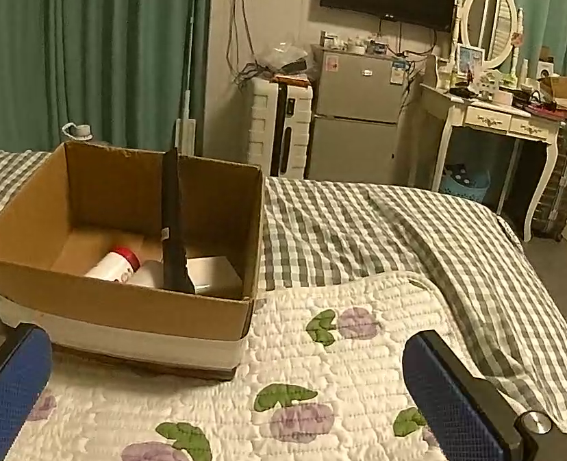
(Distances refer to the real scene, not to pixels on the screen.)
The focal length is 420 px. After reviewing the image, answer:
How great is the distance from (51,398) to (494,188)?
98.78 inches

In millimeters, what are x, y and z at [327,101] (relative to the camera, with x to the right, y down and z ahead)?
(199, -552, 1760)

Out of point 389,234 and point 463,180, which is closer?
point 389,234

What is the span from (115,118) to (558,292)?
2428 millimetres

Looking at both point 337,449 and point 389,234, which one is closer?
point 337,449

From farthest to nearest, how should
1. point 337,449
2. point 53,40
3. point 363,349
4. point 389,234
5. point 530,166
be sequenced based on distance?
point 530,166 > point 53,40 > point 389,234 > point 363,349 > point 337,449

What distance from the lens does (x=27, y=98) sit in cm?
177.7

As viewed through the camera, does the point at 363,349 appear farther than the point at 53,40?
No

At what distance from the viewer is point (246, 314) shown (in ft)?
0.93

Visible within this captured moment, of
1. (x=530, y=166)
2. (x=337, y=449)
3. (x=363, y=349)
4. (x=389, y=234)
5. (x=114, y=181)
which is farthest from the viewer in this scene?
(x=530, y=166)

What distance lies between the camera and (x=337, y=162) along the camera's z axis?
1903 millimetres

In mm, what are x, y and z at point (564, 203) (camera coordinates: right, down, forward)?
(1607, -122, 2010)

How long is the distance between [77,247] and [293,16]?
1.88m

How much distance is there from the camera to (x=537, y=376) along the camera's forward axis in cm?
33.5

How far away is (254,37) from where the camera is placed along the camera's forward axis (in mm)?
1967

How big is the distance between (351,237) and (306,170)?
57.47 inches

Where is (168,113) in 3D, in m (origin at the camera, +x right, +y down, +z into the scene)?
(-0.615, -0.631, 2.158)

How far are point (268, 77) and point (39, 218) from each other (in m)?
1.54

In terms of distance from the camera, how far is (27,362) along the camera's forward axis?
0.271 ft

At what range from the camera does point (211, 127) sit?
218.5 centimetres

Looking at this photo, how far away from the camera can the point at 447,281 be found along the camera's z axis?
1.366ft

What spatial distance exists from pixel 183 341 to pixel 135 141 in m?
2.12

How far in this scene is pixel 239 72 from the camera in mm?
2051
